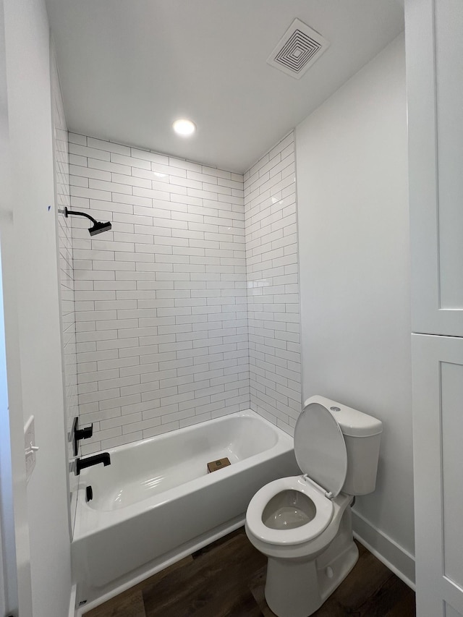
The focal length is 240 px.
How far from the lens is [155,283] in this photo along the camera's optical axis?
6.56 feet

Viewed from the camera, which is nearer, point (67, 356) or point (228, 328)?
point (67, 356)

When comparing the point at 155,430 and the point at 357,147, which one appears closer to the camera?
the point at 357,147

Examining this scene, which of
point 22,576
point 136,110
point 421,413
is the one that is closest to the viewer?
point 22,576

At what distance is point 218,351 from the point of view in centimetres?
226

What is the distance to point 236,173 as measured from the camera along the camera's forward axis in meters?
2.34

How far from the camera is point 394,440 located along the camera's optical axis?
126 cm

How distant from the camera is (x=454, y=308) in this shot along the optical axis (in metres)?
0.64

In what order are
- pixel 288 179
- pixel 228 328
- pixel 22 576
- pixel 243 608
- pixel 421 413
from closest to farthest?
1. pixel 22 576
2. pixel 421 413
3. pixel 243 608
4. pixel 288 179
5. pixel 228 328

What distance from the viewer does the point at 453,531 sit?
2.13 ft

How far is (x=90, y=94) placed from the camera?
141 centimetres

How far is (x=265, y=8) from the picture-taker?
3.34 feet

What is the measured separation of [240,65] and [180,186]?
971 mm

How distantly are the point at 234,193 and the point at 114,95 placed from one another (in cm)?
117

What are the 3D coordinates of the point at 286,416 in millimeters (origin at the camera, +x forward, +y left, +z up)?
(1952, -445, -867)

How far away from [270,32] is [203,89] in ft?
1.45

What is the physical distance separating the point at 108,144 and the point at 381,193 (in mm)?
1894

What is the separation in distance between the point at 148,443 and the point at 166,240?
165 centimetres

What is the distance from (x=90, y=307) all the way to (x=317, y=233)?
169 cm

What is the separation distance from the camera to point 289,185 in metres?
1.83

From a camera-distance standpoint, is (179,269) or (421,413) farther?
(179,269)

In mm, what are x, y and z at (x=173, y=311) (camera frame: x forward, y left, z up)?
(2076, 492, -25)

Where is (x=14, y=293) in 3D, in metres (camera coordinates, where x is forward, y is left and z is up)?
(0.41, 0.36, 0.03)
